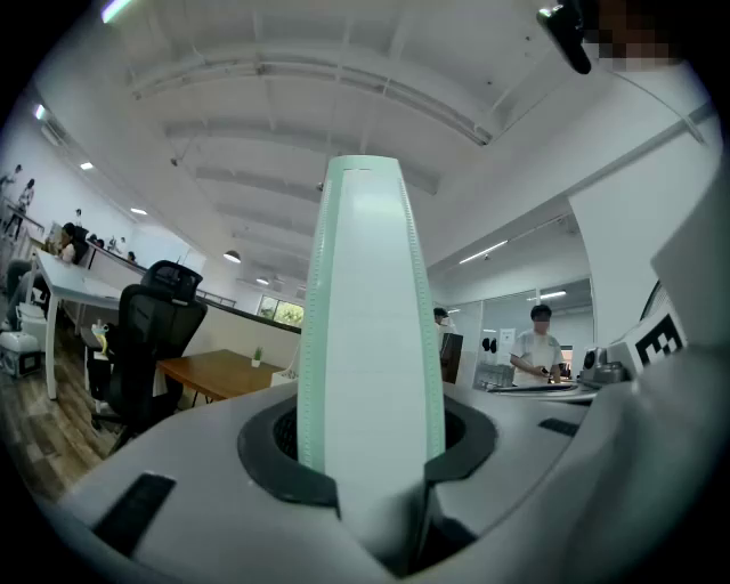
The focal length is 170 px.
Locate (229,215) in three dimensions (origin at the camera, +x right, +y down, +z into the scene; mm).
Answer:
(-3814, -2180, 3859)

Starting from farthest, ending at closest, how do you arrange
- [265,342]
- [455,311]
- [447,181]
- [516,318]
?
[455,311], [516,318], [447,181], [265,342]

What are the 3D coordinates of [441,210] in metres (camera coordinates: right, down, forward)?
(1.086, -1.171, 2.203)

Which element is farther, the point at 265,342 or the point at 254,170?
the point at 254,170

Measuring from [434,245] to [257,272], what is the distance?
639.5 cm

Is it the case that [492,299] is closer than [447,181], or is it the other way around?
[447,181]

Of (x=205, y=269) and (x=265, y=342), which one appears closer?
(x=265, y=342)

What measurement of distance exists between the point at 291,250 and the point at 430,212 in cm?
459.9

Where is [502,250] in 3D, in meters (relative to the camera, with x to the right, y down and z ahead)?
(2.720, -0.840, 2.853)

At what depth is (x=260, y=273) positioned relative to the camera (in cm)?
611.2

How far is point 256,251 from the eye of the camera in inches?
218.41

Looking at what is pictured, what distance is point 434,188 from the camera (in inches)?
95.37

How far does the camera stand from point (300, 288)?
6.31 m

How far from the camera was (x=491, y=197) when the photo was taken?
1344 millimetres

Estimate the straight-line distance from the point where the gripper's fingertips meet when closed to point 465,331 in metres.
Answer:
4.23

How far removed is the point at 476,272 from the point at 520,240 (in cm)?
126.8

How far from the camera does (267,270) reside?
20.138ft

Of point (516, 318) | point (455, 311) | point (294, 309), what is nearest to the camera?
point (516, 318)

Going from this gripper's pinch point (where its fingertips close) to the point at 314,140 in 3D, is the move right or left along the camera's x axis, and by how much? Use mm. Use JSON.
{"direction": "left", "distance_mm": 787}

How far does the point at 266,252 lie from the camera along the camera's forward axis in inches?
222.21

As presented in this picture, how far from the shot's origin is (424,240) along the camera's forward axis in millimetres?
2498

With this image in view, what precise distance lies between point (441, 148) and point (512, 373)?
3629 mm

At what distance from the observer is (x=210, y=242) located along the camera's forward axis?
4161 mm

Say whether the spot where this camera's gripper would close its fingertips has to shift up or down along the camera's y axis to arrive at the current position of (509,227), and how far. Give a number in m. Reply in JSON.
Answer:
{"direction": "up", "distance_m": 0.607}

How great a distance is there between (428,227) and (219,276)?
21.533ft

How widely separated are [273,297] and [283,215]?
10.886 ft

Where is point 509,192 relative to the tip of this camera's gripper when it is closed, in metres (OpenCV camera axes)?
(1.254, -0.938, 1.015)
